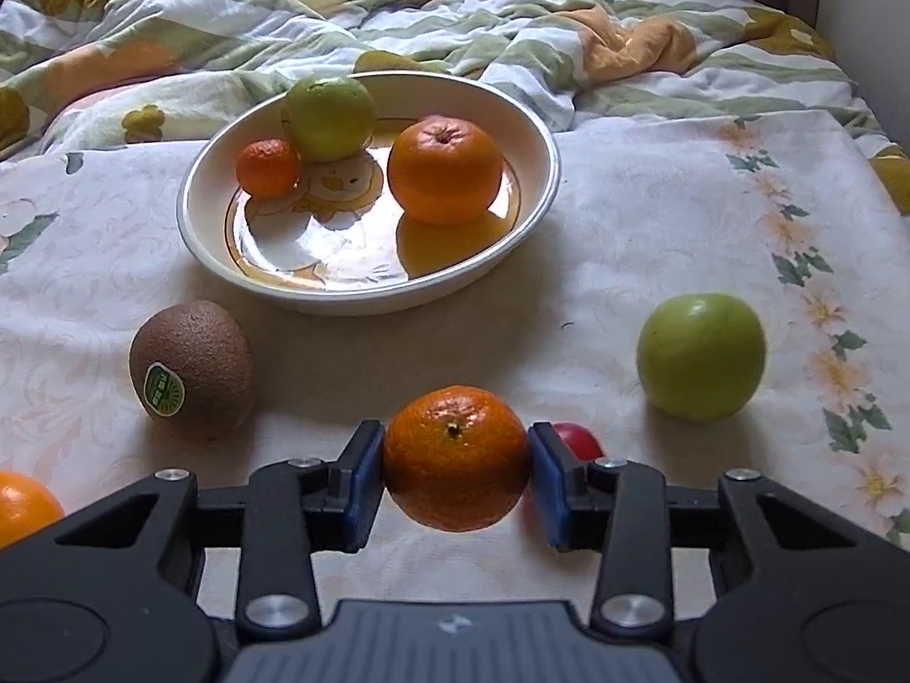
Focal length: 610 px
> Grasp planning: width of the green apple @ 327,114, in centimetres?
Close to 5.4 centimetres.
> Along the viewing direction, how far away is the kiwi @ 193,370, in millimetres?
The camera is 211 millimetres from the kiwi @ 193,370.
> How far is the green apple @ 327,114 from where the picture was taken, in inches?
12.6 inches.
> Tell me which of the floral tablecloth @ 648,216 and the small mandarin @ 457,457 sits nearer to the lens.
That would be the small mandarin.
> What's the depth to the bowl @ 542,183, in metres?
It's 0.291 metres away.
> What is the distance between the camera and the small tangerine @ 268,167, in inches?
12.2 inches, roughly.
